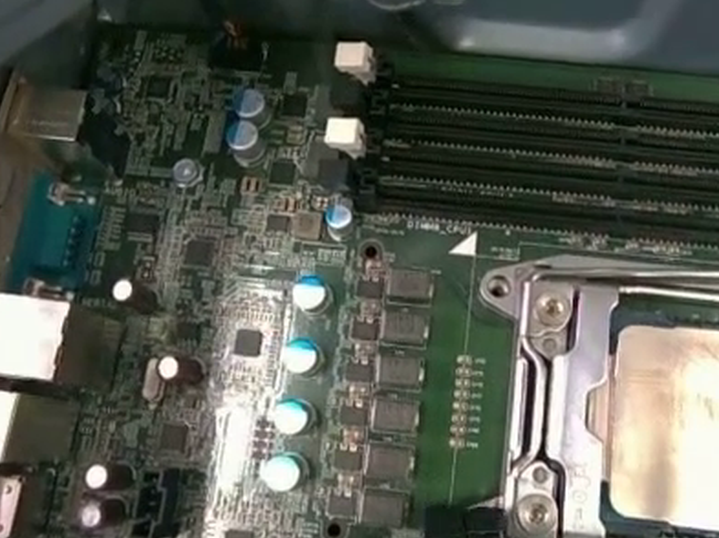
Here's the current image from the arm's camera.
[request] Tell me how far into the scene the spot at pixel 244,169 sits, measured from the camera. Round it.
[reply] approximately 19cm
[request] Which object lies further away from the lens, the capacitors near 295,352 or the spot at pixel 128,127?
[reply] the spot at pixel 128,127
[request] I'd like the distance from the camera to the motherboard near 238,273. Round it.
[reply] approximately 18cm
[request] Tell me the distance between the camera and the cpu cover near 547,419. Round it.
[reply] approximately 16cm
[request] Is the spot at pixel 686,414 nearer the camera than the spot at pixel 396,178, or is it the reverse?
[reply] the spot at pixel 686,414
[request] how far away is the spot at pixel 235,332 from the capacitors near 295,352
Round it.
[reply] approximately 2cm
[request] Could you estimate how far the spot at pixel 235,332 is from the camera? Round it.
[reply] approximately 18cm
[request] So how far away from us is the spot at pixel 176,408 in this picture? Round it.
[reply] approximately 18cm
